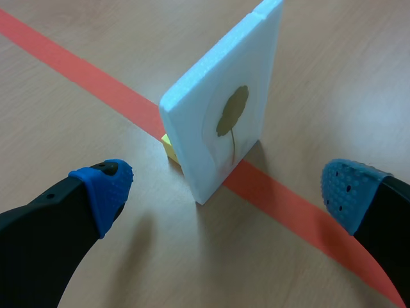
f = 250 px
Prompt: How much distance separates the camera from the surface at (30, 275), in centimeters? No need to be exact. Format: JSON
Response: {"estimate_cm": 6}

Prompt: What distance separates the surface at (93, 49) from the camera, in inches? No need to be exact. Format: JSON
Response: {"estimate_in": 8}

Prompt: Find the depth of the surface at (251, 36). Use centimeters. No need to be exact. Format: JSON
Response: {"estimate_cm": 8}

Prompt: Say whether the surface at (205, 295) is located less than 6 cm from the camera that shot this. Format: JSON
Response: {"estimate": false}

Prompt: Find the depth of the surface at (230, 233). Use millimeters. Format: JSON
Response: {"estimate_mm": 129}

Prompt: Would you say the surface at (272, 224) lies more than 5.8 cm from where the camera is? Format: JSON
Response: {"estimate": true}

